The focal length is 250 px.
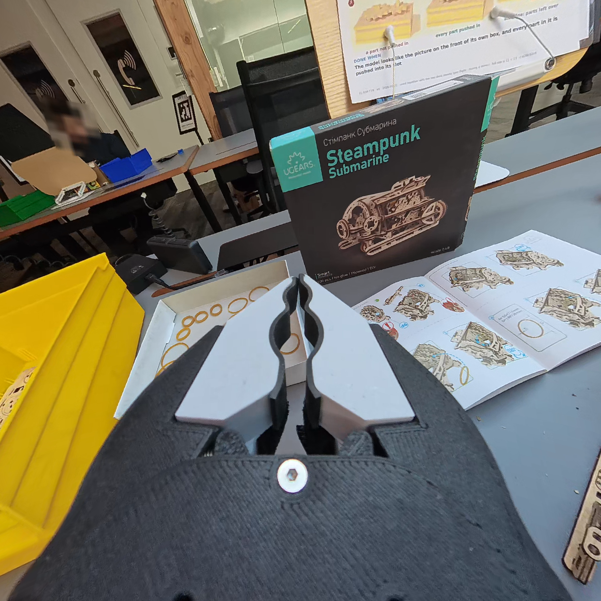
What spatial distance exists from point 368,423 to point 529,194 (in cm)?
47.3

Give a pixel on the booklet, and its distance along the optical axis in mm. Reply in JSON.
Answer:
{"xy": [487, 318], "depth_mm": 236}

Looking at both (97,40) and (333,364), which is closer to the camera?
(333,364)

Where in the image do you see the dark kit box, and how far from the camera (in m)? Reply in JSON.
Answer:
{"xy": [383, 195], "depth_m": 0.259}

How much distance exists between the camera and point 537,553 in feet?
0.14

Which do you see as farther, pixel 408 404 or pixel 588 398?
pixel 588 398

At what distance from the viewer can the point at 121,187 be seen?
1424mm

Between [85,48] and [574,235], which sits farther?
[85,48]

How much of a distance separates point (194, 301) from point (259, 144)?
103.9 centimetres

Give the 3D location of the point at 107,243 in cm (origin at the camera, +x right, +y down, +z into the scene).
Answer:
(-144.8, -42.6, 189.1)

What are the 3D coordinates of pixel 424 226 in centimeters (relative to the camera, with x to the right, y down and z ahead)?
(14.3, -8.5, 28.9)

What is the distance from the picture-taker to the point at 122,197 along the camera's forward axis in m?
1.50

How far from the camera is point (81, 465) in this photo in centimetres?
19.9

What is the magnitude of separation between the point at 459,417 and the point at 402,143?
0.24m

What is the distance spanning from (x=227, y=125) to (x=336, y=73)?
208.9cm

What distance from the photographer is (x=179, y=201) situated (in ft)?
12.53

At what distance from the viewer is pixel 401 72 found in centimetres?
31.2

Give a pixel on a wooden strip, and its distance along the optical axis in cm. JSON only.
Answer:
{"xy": [585, 536], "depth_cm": 12.6}

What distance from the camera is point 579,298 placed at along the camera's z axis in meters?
0.23

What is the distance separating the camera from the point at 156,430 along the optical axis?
0.06 metres
